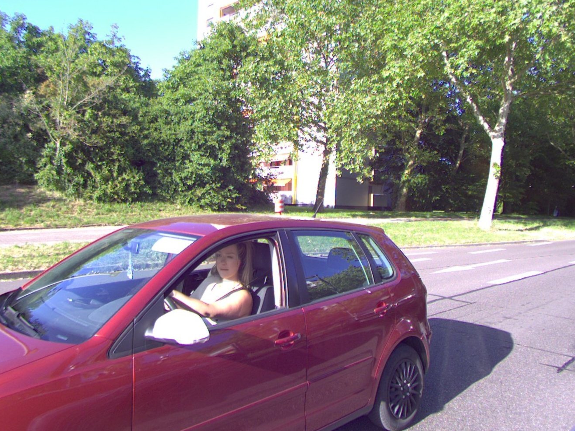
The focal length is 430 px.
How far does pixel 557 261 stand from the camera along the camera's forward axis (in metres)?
13.7

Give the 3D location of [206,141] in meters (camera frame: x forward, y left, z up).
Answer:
(22.18, 4.27, 3.66)

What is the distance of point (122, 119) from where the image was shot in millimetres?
19528

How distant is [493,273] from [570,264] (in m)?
3.51

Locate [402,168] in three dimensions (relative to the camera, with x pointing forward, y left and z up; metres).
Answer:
(43.39, -10.95, 4.43)

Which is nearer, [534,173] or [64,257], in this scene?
[64,257]

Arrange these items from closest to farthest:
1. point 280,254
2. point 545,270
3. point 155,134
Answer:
point 280,254, point 545,270, point 155,134

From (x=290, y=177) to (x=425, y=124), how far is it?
1481cm

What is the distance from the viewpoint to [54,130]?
17.5 m

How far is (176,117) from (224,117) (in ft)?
8.33

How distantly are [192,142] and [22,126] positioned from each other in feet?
25.9

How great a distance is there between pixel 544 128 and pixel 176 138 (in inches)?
1469

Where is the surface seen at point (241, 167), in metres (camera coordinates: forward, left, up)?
(24.03, 2.62, 2.57)

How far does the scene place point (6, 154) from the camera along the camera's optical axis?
58.7 feet

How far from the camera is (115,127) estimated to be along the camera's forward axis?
67.3ft

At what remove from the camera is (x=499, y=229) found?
75.4 ft

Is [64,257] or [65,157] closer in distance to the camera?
[64,257]

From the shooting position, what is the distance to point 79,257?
2.82 metres

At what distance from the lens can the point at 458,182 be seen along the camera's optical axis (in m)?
41.0

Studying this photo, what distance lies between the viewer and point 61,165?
18592 millimetres

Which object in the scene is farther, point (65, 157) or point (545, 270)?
point (65, 157)

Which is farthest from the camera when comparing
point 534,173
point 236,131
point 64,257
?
point 534,173

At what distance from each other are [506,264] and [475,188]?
30.5 meters
